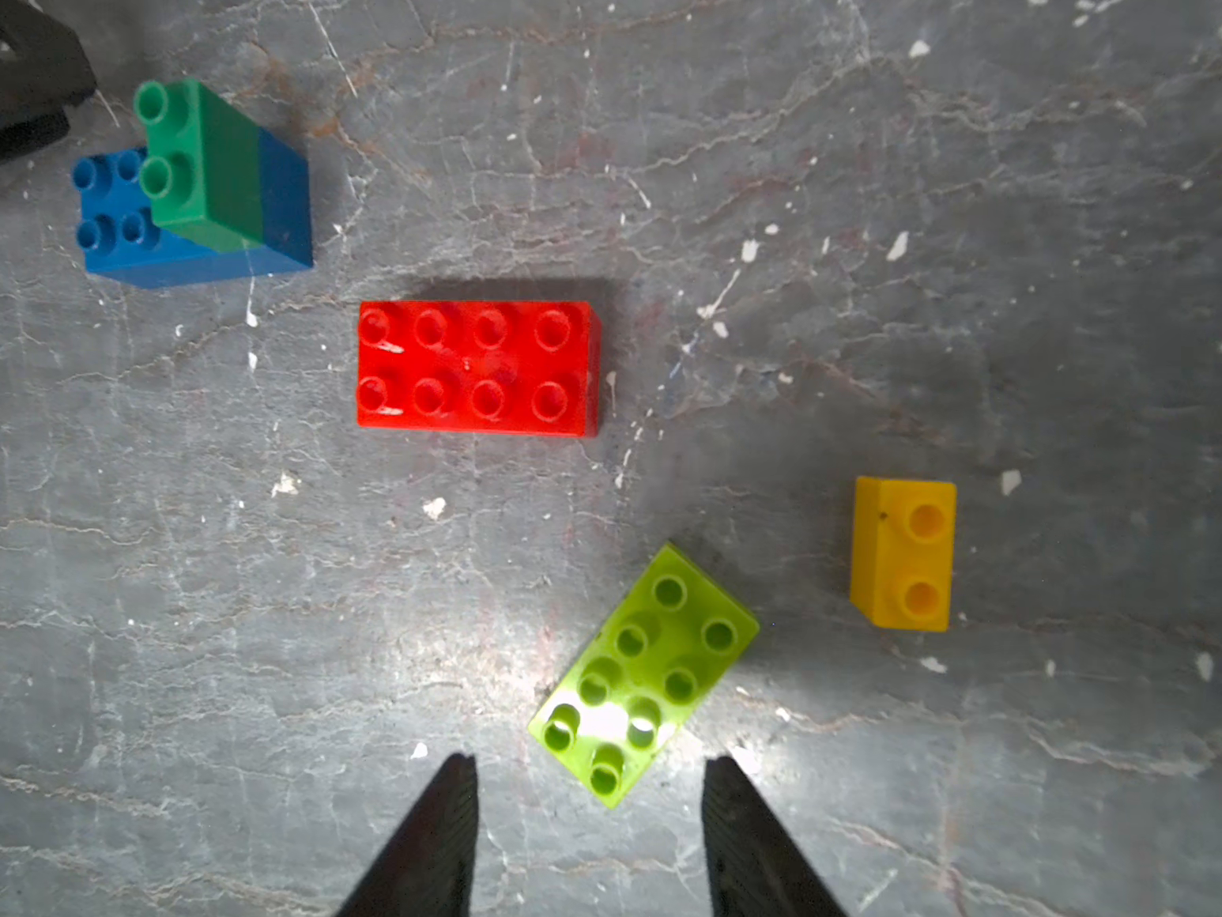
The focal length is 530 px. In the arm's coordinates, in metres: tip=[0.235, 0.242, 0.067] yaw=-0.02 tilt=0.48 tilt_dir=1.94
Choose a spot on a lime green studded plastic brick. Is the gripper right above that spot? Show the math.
Lime green studded plastic brick: pixel (680, 630)
Where the gripper would land: (634, 683)
Offset right in the image ≈ 0.012 m
Offset up in the image ≈ 0.013 m
Image right, in the arm's axes = (cos(yaw), sin(yaw)) = (cos(-0.02), sin(-0.02)) = (1.000, -0.020)
Image up, in the arm's axes = (-sin(yaw), cos(yaw)) = (0.020, 1.000)
Move = offset right × image right + offset up × image up = 0.012 × (1.000, -0.020) + 0.013 × (0.020, 1.000) = (0.012, 0.013) m
New position = tip + move = (0.235, 0.242) + (0.012, 0.013) = (0.247, 0.255) m
Length of the move = √(0.012² + 0.013²) = 0.018 m
Lined up (within 0.02 m)? 0.018 < 0.02, so yes
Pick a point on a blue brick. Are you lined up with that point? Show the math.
Blue brick: pixel (142, 254)
Where the gripper would land: (634, 683)
Offset right in the image ≈ -0.135 m
Offset up in the image ≈ 0.104 m
Image right, in the arm's axes = (cos(yaw), sin(yaw)) = (cos(-0.02), sin(-0.02)) = (1.000, -0.020)
Image up, in the arm's axes = (-sin(yaw), cos(yaw)) = (0.020, 1.000)
Move = offset right × image right + offset up × image up = -0.135 × (1.000, -0.020) + 0.104 × (0.020, 1.000) = (-0.133, 0.107) m
New position = tip + move = (0.235, 0.242) + (-0.133, 0.107) = (0.102, 0.349) m
Length of the move = √((-0.133)² + 0.107²) = 0.171 m
Lined up (within 0.02 m)? 0.171 ≥ 0.02, so no
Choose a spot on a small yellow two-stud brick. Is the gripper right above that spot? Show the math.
Small yellow two-stud brick: pixel (906, 511)
Where the gripper would land: (634, 683)
Offset right in the image ≈ 0.060 m
Offset up in the image ≈ 0.043 m
Image right, in the arm's axes = (cos(yaw), sin(yaw)) = (cos(-0.02), sin(-0.02)) = (1.000, -0.020)
Image up, in the arm's axes = (-sin(yaw), cos(yaw)) = (0.020, 1.000)
Move = offset right × image right + offset up × image up = 0.060 × (1.000, -0.020) + 0.043 × (0.020, 1.000) = (0.061, 0.042) m
New position = tip + move = (0.235, 0.242) + (0.061, 0.042) = (0.296, 0.284) m
Length of the move = √(0.061² + 0.042²) = 0.074 m
Lined up (within 0.02 m)? 0.074 ≥ 0.02, so no
